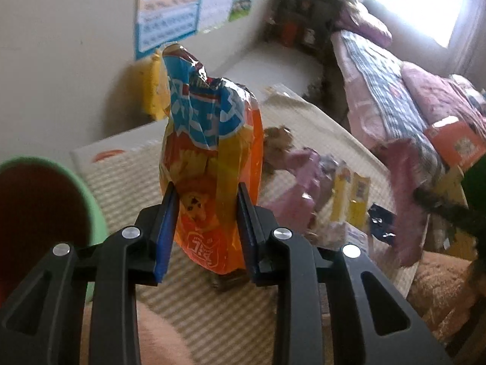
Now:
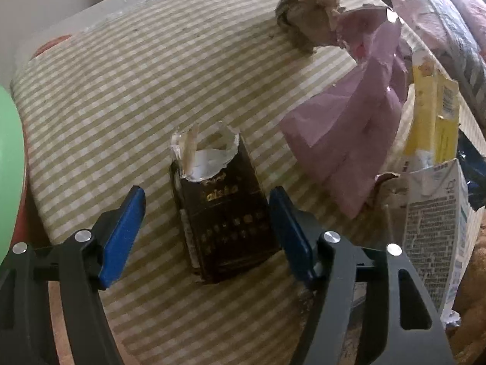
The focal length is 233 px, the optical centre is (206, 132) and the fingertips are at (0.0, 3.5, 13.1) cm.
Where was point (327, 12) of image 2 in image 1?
[282, 151]
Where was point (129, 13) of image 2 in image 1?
[161, 143]
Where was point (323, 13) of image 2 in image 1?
[280, 152]
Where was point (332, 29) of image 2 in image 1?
[284, 161]
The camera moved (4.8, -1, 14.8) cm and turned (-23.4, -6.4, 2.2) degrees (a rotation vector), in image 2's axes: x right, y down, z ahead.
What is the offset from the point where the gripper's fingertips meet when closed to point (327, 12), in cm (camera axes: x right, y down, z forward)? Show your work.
Same point in image 1: (282, 151)
Lens distortion: too large to triangulate
Estimated depth ~ 15.2 cm
Right of the camera ~ 9.8 cm
Down from the camera ~ -9.8 cm
Offset = (right, down, depth) - fingertips = (9.8, -9.8, 15.2) - (0.0, 3.5, 13.1) = (9.8, -13.3, 2.1) cm
If I closed now, would that point be between the fingertips? no
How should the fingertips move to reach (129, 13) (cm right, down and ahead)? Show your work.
Same point in image 1: (161, 143)
Lens distortion: too large to triangulate
Estimated depth ~ 20.9 cm
Right of the camera ~ -8.0 cm
Down from the camera ~ -12.3 cm
Offset = (right, down, depth) - fingertips = (-8.0, -12.3, 20.9) - (0.0, 3.5, 13.1) = (-8.0, -15.8, 7.8) cm
If I closed now, would that point be between the fingertips? no
